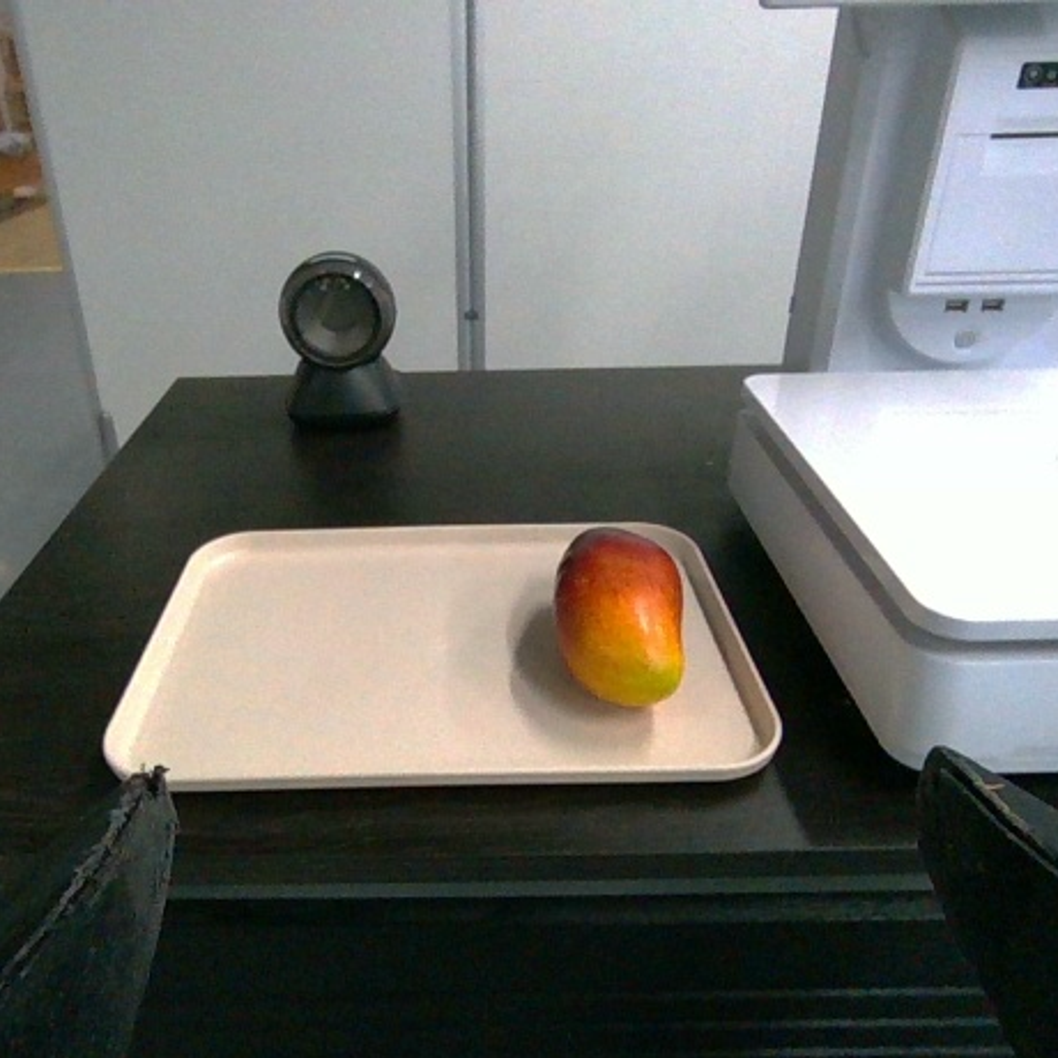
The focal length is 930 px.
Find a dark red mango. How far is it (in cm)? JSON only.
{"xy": [622, 615], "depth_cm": 41.9}
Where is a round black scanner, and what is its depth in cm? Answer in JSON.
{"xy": [339, 336], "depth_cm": 73.8}
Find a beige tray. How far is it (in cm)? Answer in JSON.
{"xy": [369, 658], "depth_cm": 48.2}
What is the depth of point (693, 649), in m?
0.477
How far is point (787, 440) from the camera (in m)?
0.495
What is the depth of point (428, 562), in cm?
56.8
